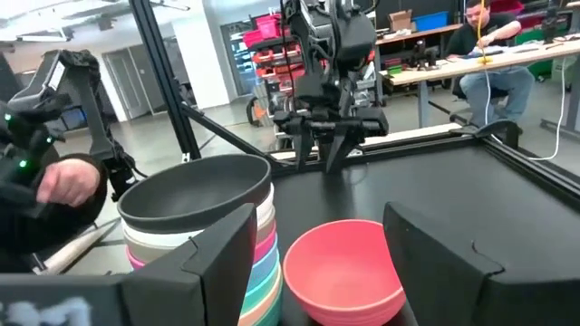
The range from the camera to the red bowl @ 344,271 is 39 cm.
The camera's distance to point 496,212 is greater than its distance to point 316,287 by 11 cm.
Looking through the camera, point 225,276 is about 7 cm away.
